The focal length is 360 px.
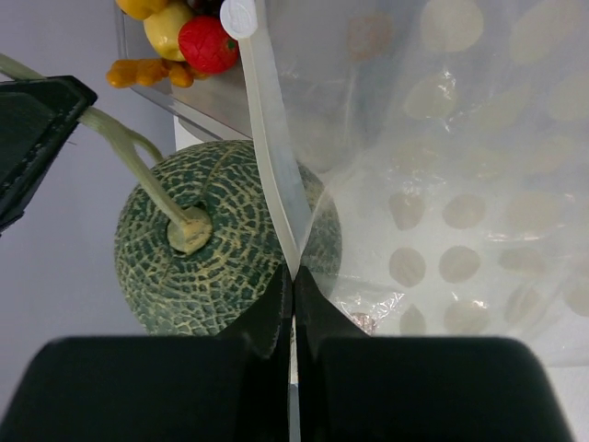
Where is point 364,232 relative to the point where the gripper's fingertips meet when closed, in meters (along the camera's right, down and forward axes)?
(0.061, -0.013, 0.170)

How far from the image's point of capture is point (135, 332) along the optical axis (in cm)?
78.4

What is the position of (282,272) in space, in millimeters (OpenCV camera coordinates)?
(-6, 17, 132)

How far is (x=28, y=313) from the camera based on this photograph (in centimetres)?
60.7

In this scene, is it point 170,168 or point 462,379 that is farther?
point 170,168

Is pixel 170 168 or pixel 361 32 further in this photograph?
pixel 361 32

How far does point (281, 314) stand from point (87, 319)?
2.424ft

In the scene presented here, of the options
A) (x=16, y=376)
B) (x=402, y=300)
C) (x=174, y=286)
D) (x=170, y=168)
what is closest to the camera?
(x=174, y=286)

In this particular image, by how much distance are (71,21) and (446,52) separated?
52.2 centimetres

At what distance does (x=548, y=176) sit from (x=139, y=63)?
46.6 centimetres

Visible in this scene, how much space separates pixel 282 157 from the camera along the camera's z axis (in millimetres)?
149

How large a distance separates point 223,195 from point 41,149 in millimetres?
74

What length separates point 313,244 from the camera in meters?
0.152

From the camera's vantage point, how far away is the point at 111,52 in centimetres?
55.8

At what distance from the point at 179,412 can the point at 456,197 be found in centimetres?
31.0

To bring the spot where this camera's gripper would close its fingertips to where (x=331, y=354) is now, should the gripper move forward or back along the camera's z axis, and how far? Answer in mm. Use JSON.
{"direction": "back", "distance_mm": 114}

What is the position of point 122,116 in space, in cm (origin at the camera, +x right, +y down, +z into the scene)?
(-29.6, -18.3, 60.4)

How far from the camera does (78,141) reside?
0.569 meters

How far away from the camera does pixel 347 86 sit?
0.297 m

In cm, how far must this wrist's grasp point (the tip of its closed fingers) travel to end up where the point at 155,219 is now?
7.1

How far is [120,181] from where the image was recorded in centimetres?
64.2

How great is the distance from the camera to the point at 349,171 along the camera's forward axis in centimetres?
31.0

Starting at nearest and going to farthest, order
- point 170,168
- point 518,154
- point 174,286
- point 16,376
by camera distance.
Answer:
point 174,286, point 170,168, point 518,154, point 16,376

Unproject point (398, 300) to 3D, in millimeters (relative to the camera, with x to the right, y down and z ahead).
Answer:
(93, 70, 334)

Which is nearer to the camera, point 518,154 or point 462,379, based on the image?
point 462,379

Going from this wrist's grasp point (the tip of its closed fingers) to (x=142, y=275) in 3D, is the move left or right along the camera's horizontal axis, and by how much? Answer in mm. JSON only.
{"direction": "left", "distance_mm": 69}

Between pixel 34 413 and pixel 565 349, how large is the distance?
357 mm
